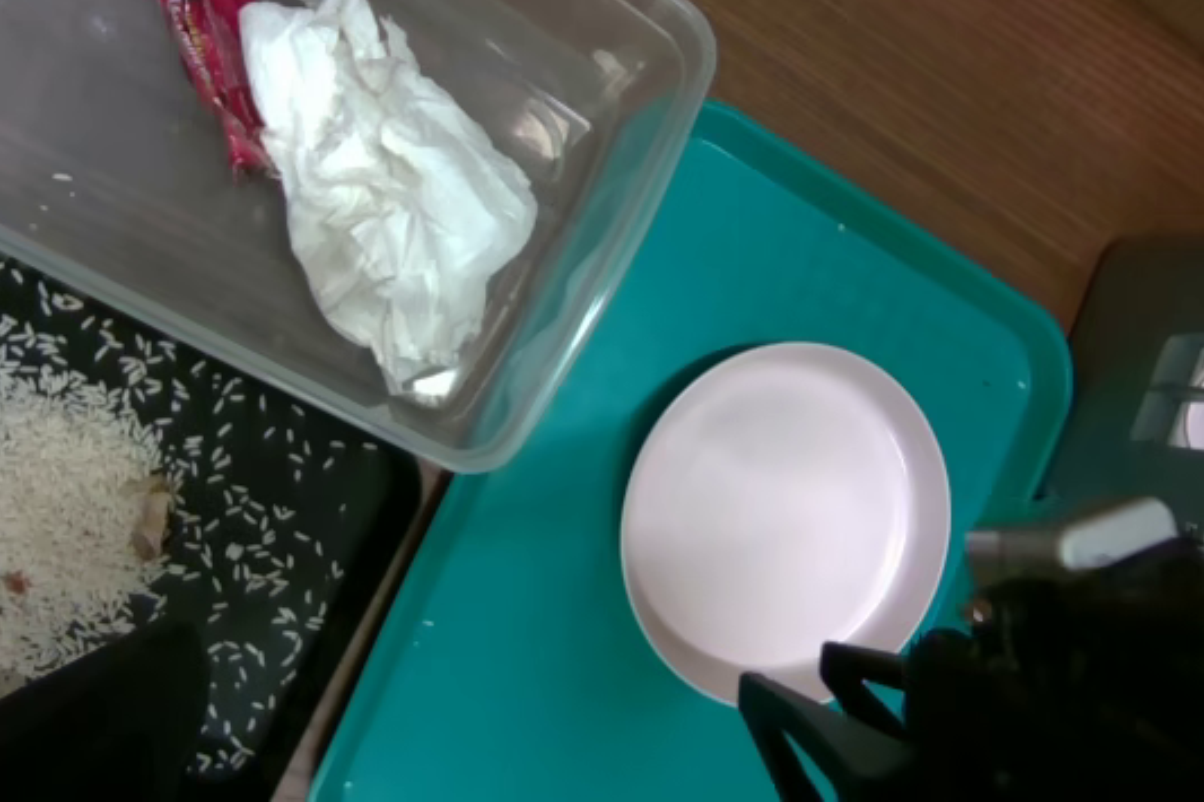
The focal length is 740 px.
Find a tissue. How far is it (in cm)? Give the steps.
Position in the image: (409, 199)
Endpoints: (292, 246), (457, 106)
Apparent size = √((457 - 292)² + (246 - 106)²) = 216 px
Physical size ≈ 8.7 cm
Distance = focal length × physical size / apparent size = 740 × 8.7 / 216 = 29.8 cm
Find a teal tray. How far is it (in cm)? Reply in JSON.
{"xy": [520, 701], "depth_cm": 35.9}
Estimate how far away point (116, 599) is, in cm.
31.2
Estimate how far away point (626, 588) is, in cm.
34.7
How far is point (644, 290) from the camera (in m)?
0.37
